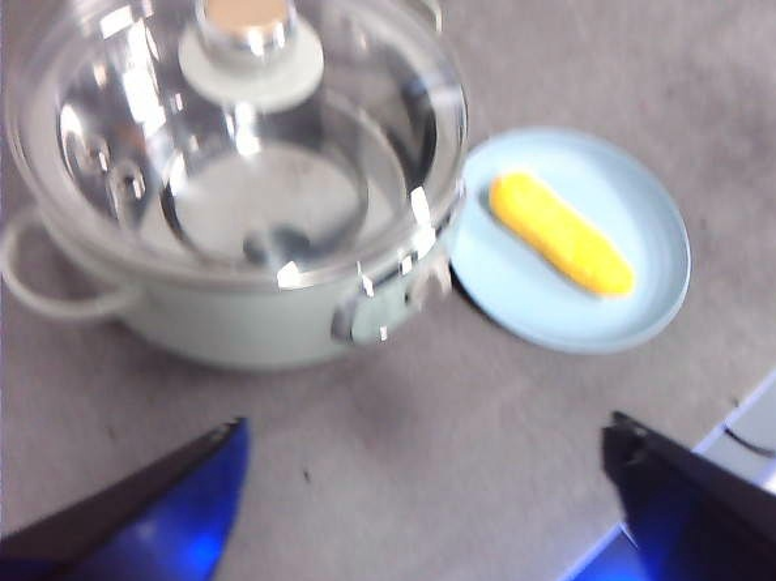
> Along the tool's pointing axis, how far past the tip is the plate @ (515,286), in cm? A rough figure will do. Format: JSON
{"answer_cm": 32}
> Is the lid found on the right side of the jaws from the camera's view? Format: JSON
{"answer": false}
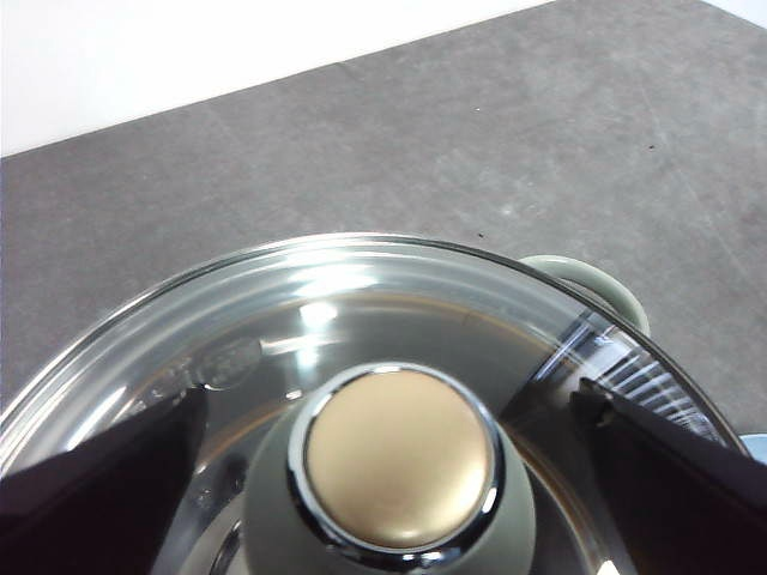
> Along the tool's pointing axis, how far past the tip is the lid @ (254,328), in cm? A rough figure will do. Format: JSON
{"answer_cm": 8}
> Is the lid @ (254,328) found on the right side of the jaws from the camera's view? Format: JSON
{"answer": false}
